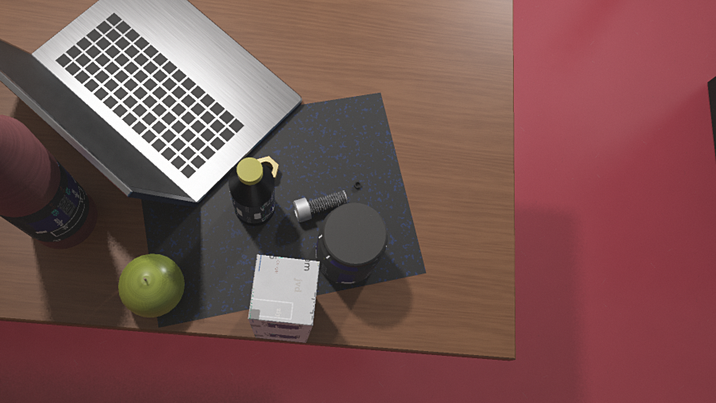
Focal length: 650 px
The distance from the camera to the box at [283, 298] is 67.8 centimetres.
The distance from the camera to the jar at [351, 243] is 78.7 centimetres.
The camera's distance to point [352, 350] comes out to 165.4 centimetres.
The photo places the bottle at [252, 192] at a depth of 78.6 centimetres.
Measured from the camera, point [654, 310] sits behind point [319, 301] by 89.7 centimetres.
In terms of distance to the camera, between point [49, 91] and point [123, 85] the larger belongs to point [123, 85].
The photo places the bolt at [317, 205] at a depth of 89.3 centimetres.
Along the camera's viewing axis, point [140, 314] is 80.4 centimetres out.
